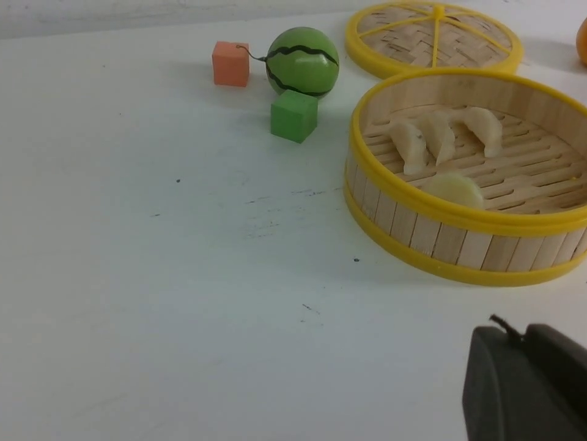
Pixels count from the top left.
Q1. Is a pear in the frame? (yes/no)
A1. no

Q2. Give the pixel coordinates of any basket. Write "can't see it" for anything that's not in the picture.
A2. <486, 221>

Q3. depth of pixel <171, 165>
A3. roughly 510 mm

